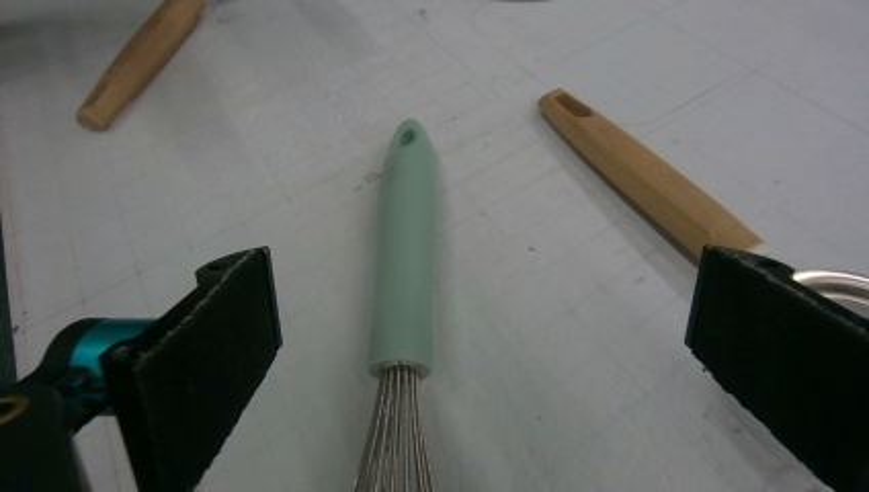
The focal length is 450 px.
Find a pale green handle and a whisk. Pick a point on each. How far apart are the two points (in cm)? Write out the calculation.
Pale green handle: at (406, 240), depth ≈ 18.0 cm
Whisk: at (394, 468), depth ≈ 14.2 cm
Offset in the image plane ≈ 7.3 cm
Depth offset = 18.0 − 14.2 = 3.8 cm
Total distance = √(offset in the image plane² + depth offset²) = √(7.3² + 3.8²) = 8.2 cm
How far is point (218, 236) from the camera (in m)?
0.20
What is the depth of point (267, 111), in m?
0.24
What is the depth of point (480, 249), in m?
0.19
